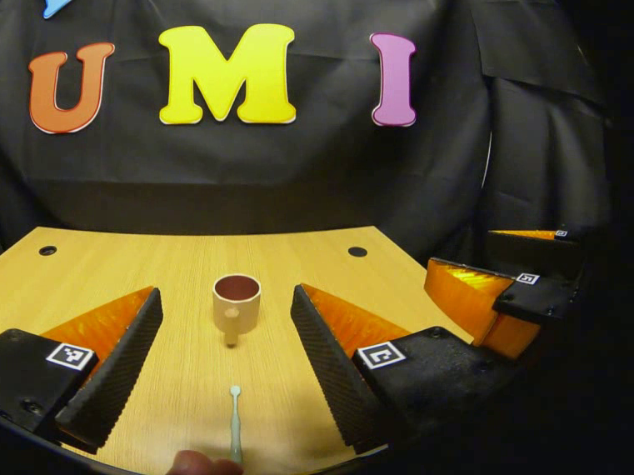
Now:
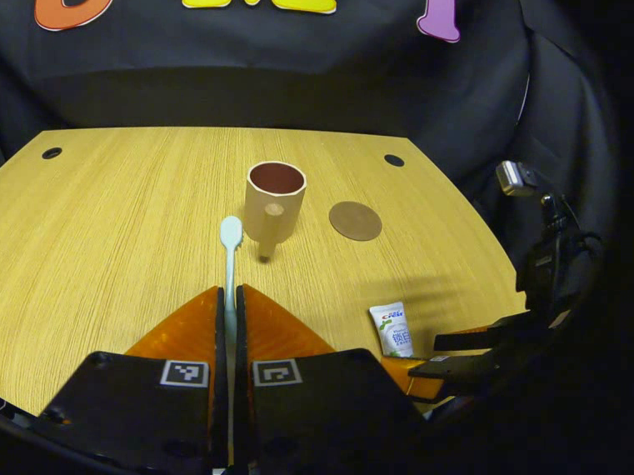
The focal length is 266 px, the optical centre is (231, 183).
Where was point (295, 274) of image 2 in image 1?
[259, 362]
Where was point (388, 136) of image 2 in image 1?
[354, 228]
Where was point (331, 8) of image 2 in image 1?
[291, 117]
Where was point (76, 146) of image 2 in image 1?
[69, 247]
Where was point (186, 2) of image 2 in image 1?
[163, 117]
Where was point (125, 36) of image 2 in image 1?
[111, 149]
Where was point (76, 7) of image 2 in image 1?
[67, 112]
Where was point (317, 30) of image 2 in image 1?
[279, 140]
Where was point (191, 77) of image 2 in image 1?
[169, 190]
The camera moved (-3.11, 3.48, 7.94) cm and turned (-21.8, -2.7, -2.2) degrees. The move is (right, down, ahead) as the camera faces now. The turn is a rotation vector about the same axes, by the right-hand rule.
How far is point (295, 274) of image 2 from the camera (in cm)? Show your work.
Match in image 1: (259, 362)
Lens distortion: too large to triangulate
Estimated depth ≈ 29.5 cm
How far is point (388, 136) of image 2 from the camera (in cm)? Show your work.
Match in image 1: (354, 228)
Lens distortion: too large to triangulate
Estimated depth ≈ 61.9 cm
